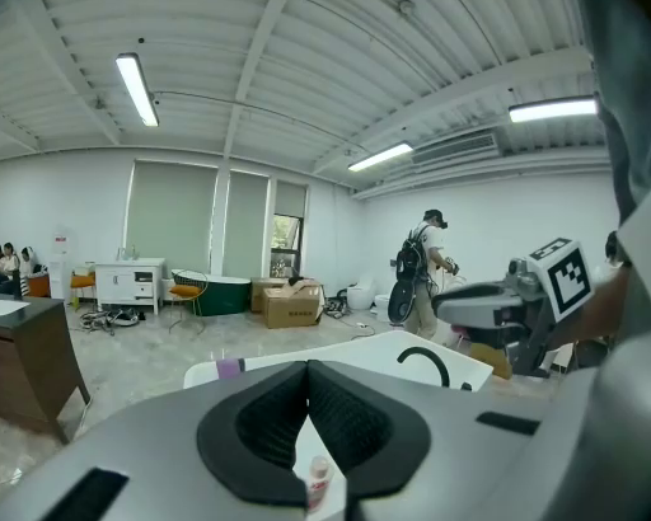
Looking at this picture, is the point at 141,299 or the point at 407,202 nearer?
the point at 141,299

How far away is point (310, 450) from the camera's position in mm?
546

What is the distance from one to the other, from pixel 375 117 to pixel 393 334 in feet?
7.901

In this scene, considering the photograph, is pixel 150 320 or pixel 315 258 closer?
pixel 150 320

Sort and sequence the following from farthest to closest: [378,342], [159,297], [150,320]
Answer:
1. [159,297]
2. [150,320]
3. [378,342]

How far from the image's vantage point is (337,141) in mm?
2703

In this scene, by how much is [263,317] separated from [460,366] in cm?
255.9

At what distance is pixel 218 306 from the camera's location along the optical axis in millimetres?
2517

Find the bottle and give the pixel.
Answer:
(317,482)

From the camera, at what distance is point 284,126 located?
230.7 centimetres

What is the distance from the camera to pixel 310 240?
12.877ft

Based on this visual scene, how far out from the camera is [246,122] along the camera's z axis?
2.151m

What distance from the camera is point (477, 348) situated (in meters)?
1.918

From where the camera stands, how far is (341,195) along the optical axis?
419.5 centimetres

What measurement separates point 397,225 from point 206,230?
139.97 inches

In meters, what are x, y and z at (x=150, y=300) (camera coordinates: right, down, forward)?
(-2.485, 0.548, 2.056)

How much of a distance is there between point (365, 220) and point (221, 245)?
10.459ft

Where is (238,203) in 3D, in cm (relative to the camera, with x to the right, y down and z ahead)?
(-154.1, -103.6, 316.2)
